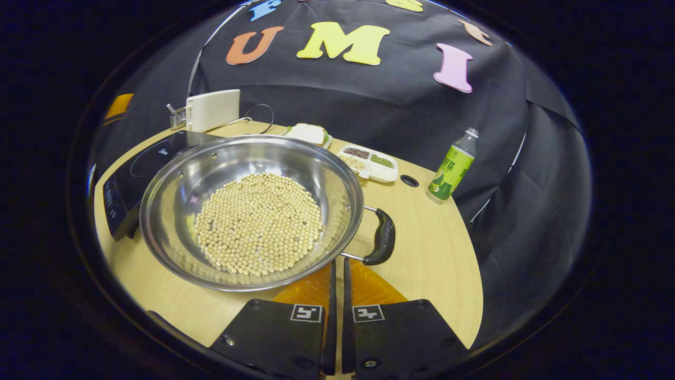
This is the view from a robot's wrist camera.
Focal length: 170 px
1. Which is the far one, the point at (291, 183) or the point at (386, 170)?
the point at (386, 170)
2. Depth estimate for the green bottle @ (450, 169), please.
306 mm
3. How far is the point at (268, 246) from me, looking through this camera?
164 mm
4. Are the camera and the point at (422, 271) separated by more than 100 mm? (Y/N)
Y
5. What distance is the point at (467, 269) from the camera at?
194 mm
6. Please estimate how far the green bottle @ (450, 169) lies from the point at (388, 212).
181 mm
